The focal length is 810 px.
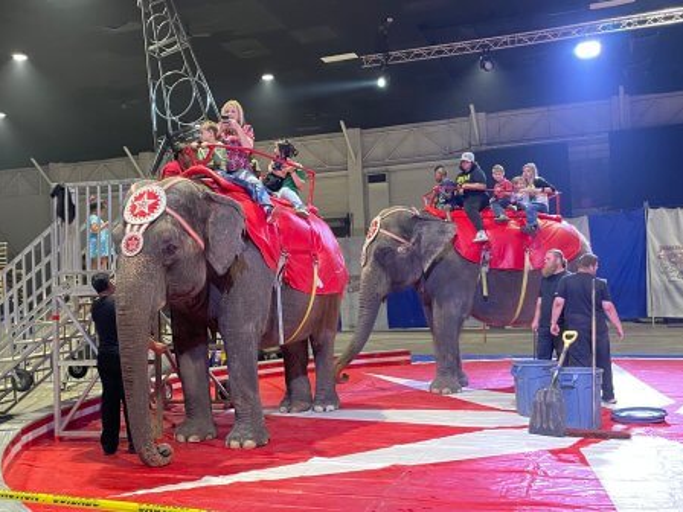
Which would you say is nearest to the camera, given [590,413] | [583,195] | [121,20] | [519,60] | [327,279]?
[590,413]

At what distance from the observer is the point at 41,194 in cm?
3088

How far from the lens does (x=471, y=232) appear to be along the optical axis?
9053 mm

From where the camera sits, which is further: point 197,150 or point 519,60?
point 519,60

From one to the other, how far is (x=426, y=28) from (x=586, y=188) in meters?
9.11

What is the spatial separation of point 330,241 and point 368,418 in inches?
72.3

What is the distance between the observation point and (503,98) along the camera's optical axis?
77.8 feet

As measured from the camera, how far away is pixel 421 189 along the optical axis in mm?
26329

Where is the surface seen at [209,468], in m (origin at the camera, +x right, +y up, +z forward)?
(-0.89, -1.44, 5.39)

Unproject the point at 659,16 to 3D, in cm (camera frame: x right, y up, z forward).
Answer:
(643, 488, 1694)

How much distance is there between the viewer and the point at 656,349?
13328 mm

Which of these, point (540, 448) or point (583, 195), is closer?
point (540, 448)

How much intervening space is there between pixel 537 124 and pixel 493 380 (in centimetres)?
1599

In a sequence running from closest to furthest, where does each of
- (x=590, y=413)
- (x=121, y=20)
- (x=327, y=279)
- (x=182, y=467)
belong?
1. (x=182, y=467)
2. (x=590, y=413)
3. (x=327, y=279)
4. (x=121, y=20)

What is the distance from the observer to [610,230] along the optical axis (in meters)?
20.5

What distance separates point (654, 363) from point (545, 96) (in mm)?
13771

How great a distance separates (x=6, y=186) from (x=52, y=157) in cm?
365

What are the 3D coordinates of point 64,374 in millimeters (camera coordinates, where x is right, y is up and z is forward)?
(-3650, -1562, 10377)

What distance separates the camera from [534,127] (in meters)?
24.6

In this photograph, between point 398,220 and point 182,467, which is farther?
point 398,220

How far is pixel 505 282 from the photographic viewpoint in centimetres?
943

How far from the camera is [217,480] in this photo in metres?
5.04

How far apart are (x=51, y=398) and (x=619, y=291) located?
14.5 m
